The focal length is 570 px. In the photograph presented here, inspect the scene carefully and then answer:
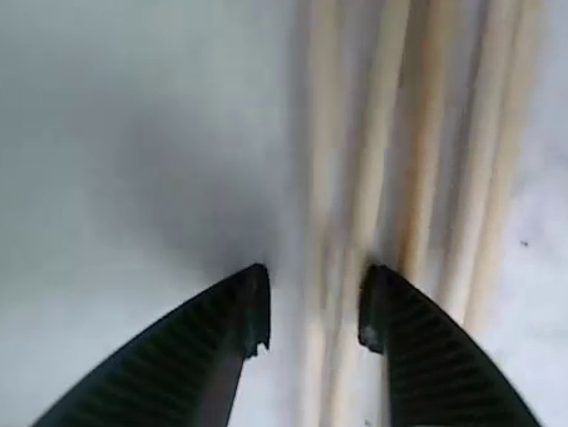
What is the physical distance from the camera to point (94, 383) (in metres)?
0.094

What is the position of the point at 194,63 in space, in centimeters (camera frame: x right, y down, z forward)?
(-1.9, -3.2, 12.0)

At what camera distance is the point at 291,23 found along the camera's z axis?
0.395 feet

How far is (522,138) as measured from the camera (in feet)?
0.428

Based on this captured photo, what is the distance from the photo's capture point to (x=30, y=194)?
0.411ft

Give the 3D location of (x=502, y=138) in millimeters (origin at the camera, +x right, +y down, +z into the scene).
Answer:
(50, -17, 130)

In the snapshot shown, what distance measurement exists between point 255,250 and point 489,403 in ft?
0.208

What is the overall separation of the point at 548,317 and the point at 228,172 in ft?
0.289

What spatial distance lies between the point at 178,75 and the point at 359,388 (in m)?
0.091

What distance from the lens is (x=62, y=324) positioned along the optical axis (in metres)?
0.136

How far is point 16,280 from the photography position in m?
0.132

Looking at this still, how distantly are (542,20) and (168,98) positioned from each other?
82 millimetres

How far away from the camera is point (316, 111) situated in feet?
0.419

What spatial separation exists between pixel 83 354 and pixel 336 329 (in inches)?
2.45

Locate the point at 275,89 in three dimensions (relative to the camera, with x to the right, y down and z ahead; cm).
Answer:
(-0.2, -2.7, 12.5)

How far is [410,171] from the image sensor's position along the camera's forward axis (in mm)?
136

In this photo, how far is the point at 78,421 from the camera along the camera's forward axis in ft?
0.282

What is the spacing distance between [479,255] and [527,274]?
1.4 centimetres
